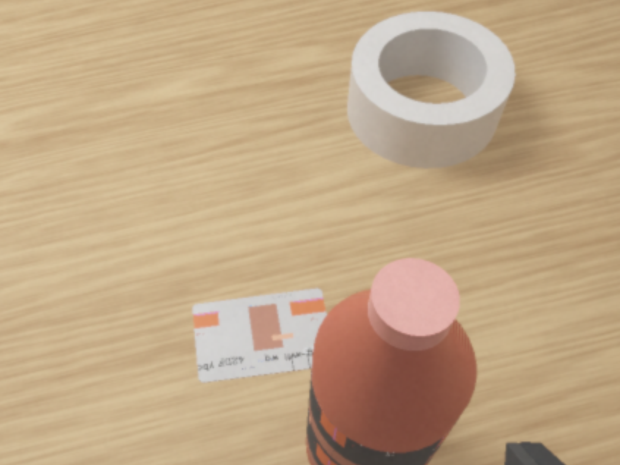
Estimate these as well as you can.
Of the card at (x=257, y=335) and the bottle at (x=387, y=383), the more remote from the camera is the card.
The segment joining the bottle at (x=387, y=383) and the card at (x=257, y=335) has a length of 7.3 inches.
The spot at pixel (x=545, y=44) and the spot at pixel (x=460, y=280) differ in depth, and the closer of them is the spot at pixel (x=460, y=280).
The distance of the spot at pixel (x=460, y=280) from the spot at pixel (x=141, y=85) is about 11.7 inches.
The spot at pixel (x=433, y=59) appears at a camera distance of 21.6 inches.
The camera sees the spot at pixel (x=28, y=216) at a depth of 18.9 inches.
